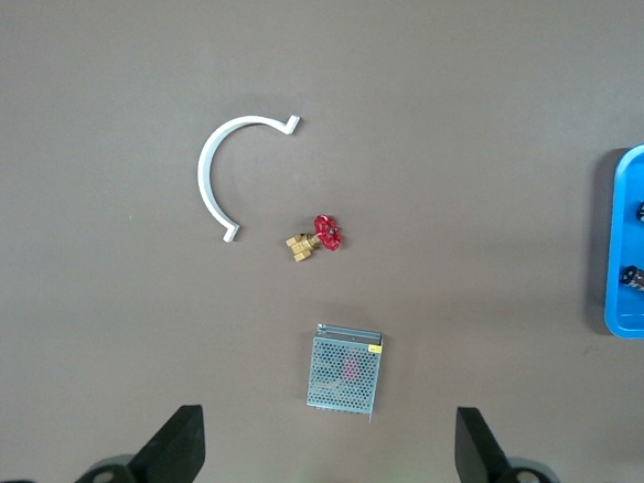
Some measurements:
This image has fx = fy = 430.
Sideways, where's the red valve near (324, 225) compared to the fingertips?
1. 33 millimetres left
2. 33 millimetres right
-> 1. 33 millimetres left
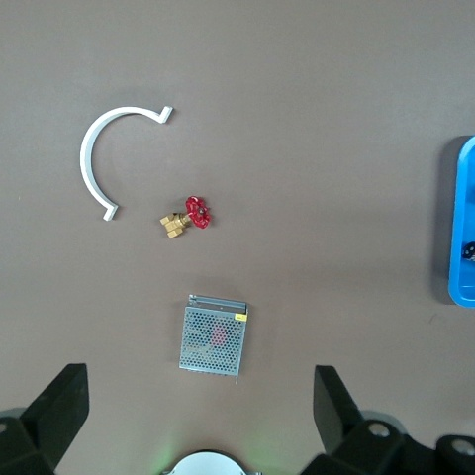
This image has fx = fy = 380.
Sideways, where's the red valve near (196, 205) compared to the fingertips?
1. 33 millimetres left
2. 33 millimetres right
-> 1. 33 millimetres left
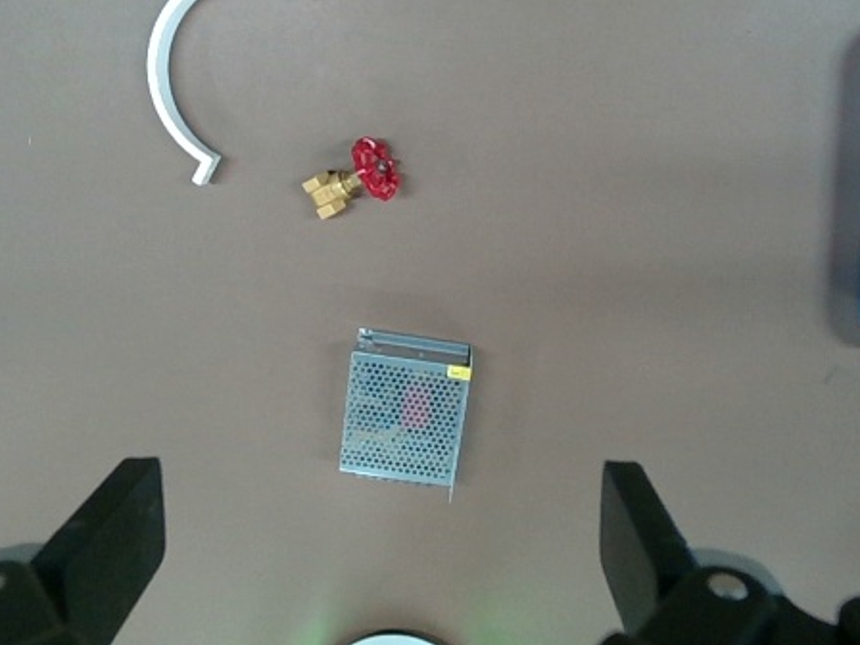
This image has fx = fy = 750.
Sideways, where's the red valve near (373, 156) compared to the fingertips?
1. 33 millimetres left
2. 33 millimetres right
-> 1. 33 millimetres left
